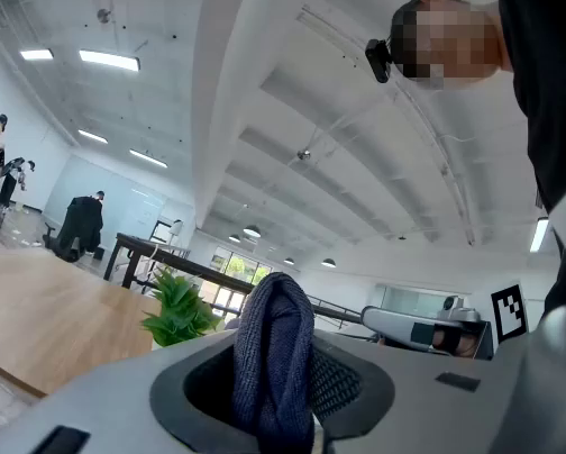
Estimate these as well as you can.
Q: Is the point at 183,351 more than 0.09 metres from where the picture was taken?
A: No.
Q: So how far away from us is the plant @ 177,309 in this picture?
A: Roughly 0.37 metres.
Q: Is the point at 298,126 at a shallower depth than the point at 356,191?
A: Yes.
